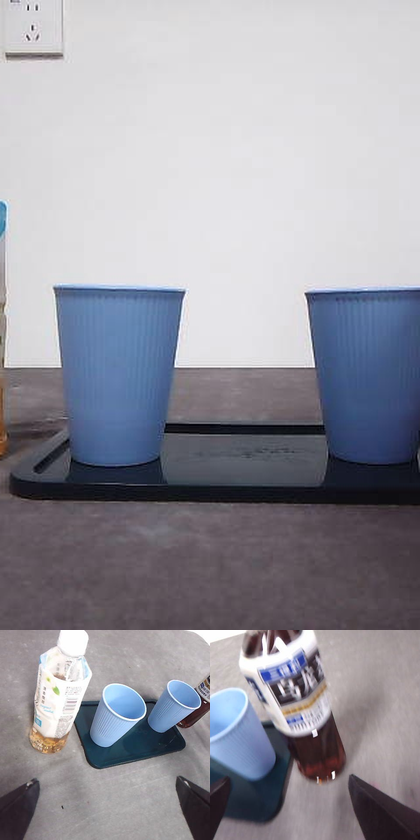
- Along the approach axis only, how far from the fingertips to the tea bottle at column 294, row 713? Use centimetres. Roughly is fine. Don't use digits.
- four centimetres
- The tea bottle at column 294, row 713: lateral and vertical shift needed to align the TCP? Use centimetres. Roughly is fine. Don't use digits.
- zero centimetres right / three centimetres up
